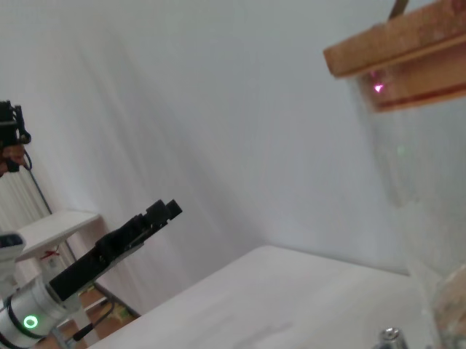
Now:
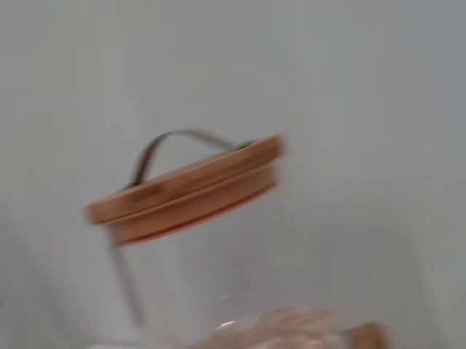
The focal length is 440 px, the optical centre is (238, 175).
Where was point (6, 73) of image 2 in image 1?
out of view
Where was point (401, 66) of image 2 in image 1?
out of view
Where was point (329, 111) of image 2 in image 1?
out of view
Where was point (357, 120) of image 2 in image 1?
out of view
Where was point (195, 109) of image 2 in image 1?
out of view
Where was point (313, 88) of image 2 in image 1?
out of view
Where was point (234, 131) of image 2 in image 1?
out of view
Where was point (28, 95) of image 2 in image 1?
out of view
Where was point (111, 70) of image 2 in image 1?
out of view
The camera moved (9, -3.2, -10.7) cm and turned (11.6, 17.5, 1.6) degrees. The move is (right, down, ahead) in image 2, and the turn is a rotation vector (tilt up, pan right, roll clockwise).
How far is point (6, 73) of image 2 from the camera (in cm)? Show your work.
Match in image 1: out of view, so can't triangulate
Depth by eye ≈ 43.2 cm
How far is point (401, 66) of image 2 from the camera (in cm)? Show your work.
Match in image 1: out of view, so can't triangulate
Depth by eye ≈ 32.5 cm
